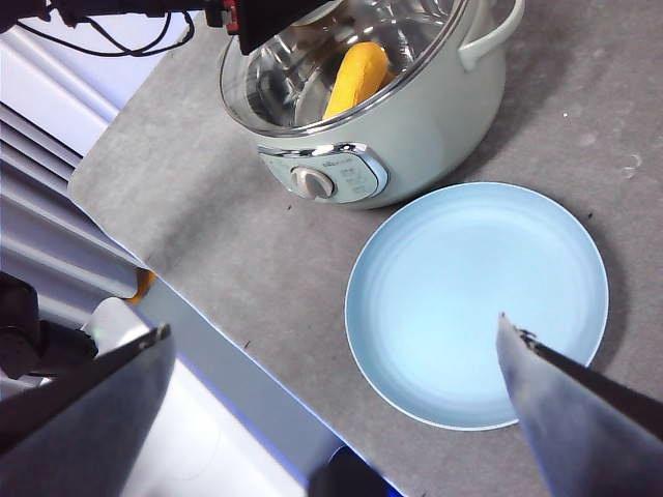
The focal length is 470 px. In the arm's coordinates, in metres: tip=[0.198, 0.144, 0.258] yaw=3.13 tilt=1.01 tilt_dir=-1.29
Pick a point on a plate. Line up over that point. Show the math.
Plate: at (470, 253)
Where the gripper would land: (488, 465)
Gap right in the picture ≈ 0.014 m (measured parallel to the ground, though from here the point appears left of the landing spot)
Gap up in the picture ≈ 0.160 m
Picture right, in the arm's axes = (cos(yaw), sin(yaw)) = (cos(3.13), sin(3.13)) = (-1.000, 0.012)
Picture up, in the arm's axes = (-sin(yaw), cos(yaw)) = (-0.012, -1.000)
Move = gap right · picture right + gap up · picture up = 0.014 · (-1.000, 0.012) + 0.160 · (-0.012, -1.000) = (-0.016, -0.160) m
New position = tip + move = (0.198, 0.144) + (-0.016, -0.160) = (0.182, -0.016) m
Distance to move = √((-0.016)² + (-0.160)²) = 0.161 m
Lined up before the move (within 0.02 m)? 0.161 ≥ 0.02, so no
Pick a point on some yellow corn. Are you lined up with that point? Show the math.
Yellow corn: at (363, 72)
Where the gripper would land: (488, 465)
Gap right in the picture ≈ -0.046 m
Gap up in the picture ≈ 0.328 m
Picture right, in the arm's axes = (cos(yaw), sin(yaw)) = (cos(3.13), sin(3.13)) = (-1.000, 0.012)
Picture up, in the arm's axes = (-sin(yaw), cos(yaw)) = (-0.012, -1.000)
Move = gap right · picture right + gap up · picture up = -0.046 · (-1.000, 0.012) + 0.328 · (-0.012, -1.000) = (0.042, -0.329) m
New position = tip + move = (0.198, 0.144) + (0.042, -0.329) = (0.240, -0.185) m
Distance to move = √(0.042² + (-0.329)²) = 0.332 m
Lined up (within 0.02 m)? 0.332 ≥ 0.02, so no
